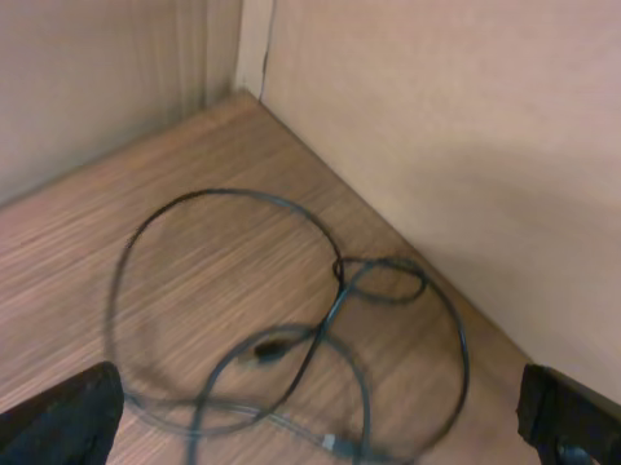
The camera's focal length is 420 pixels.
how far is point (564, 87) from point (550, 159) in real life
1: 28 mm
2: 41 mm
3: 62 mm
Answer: 2: 41 mm
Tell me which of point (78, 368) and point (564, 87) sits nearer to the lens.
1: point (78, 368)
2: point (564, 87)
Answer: 2: point (564, 87)
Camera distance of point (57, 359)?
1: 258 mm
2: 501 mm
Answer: 1: 258 mm
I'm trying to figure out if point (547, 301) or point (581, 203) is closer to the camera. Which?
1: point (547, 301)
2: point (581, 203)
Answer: 2: point (581, 203)
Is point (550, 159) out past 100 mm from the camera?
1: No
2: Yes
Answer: 2: Yes
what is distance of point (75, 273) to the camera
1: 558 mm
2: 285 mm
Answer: 2: 285 mm
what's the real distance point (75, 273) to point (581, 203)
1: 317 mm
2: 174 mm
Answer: 1: 317 mm
